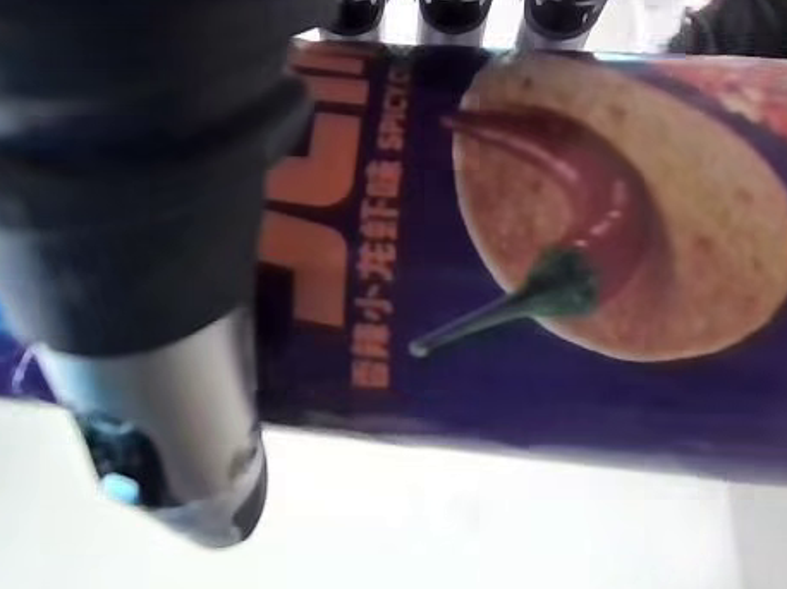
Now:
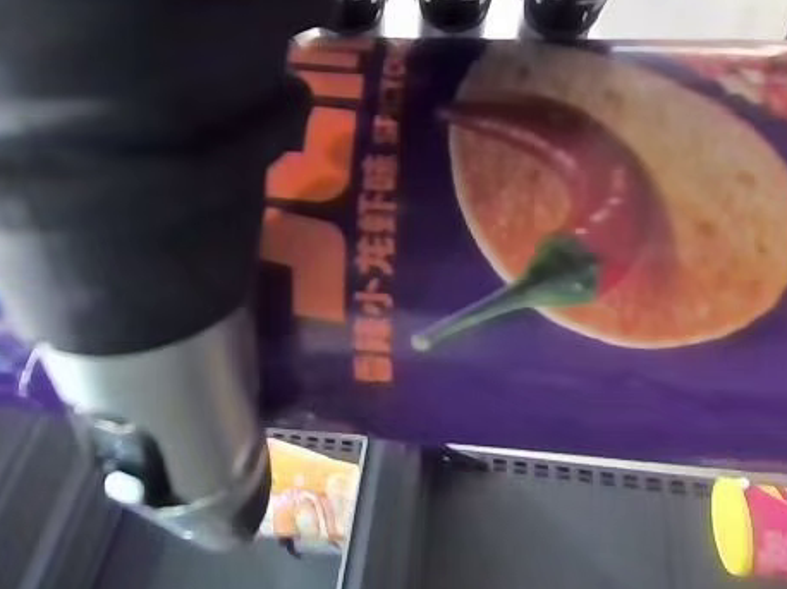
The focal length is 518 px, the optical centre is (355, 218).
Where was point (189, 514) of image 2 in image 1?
on the gripper
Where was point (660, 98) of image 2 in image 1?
moved
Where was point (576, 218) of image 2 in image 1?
moved
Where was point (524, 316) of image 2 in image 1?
moved
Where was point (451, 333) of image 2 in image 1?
moved
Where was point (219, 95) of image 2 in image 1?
on the gripper
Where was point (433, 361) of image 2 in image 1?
moved
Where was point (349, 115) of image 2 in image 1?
moved
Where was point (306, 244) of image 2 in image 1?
moved
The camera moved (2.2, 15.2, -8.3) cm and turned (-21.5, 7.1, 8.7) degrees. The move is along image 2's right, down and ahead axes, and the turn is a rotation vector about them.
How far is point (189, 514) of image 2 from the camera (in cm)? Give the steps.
Match in image 1: it moves with the camera, so can't triangulate
Depth by eye ≈ 7.3 cm
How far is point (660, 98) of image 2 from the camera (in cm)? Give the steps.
Match in image 1: it moved, so can't triangulate
Depth by eye ≈ 8.2 cm
